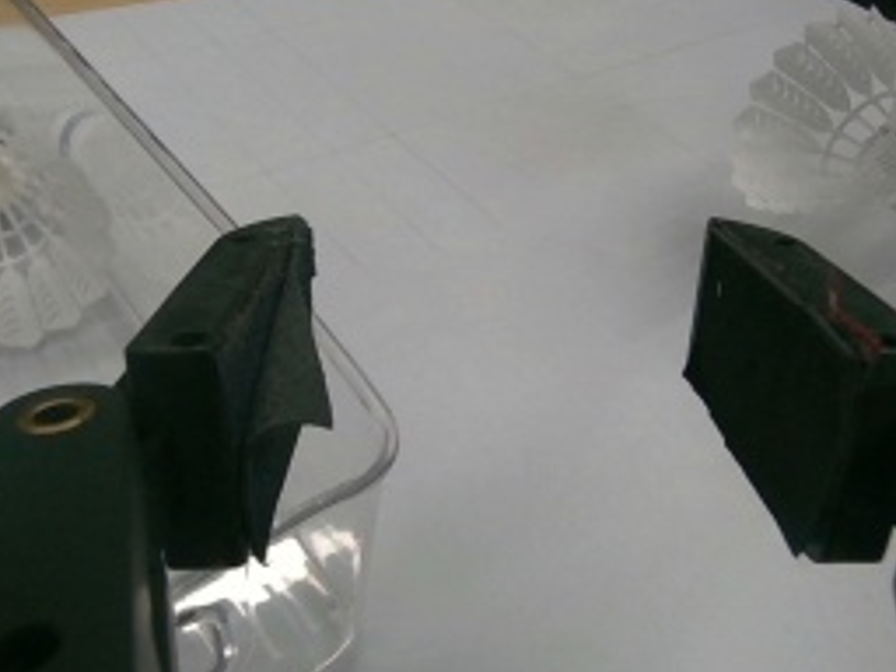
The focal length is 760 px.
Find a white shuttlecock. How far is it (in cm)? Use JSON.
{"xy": [838, 145], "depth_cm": 25.4}
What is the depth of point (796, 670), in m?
0.188
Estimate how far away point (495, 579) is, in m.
0.192
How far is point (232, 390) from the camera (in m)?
0.078
